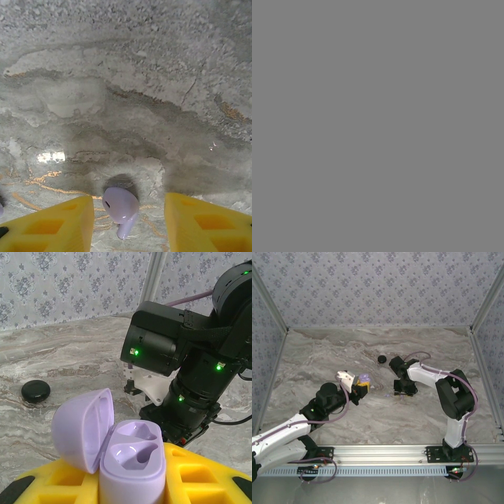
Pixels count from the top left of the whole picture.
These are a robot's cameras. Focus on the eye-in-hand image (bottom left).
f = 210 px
3D dist the open lilac charging case at <129, 459> to the point at <153, 282>:
859 mm
depth of the open lilac charging case at <129, 459>:
73 mm
dist the point at <2, 458> to the point at <175, 283>:
761 mm
farther of the point at <153, 282> and the point at <192, 322>:
the point at <153, 282>
range the point at <140, 324> to the point at <192, 322>:
53 mm
camera-to-point at <2, 458> distance:
287 mm
the point at <140, 324> depth estimate:
209 mm
